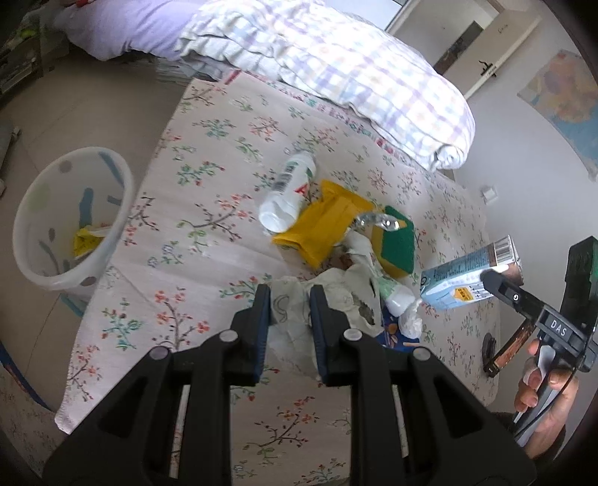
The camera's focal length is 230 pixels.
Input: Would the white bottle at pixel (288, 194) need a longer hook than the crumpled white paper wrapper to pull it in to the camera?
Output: Yes
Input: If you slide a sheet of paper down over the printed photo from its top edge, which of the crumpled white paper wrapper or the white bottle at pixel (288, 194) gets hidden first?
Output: The white bottle
